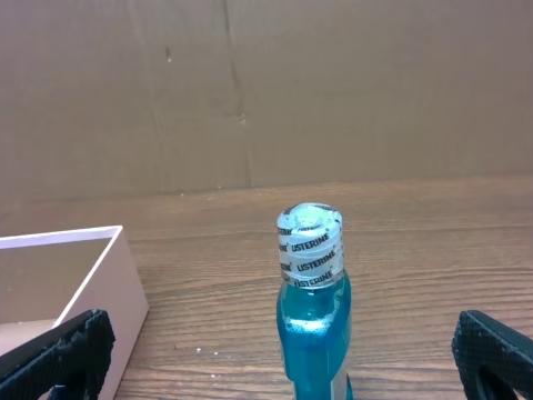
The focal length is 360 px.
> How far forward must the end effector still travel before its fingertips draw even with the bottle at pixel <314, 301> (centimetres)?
about 6.4 centimetres
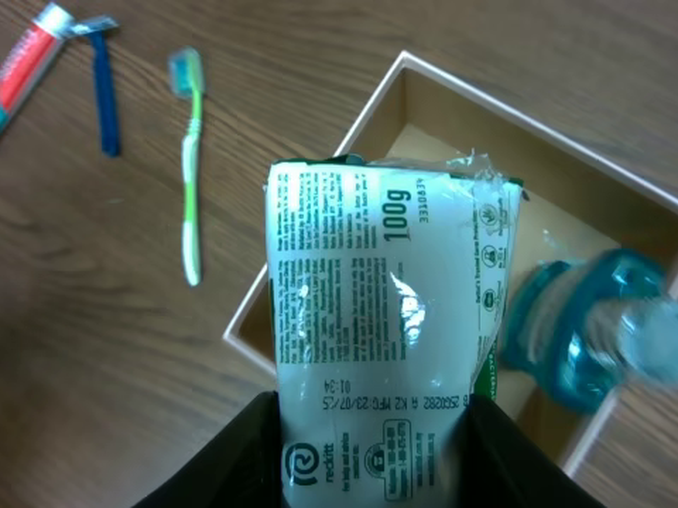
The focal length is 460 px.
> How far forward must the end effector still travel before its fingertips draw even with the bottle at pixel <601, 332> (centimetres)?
about 8.0 centimetres
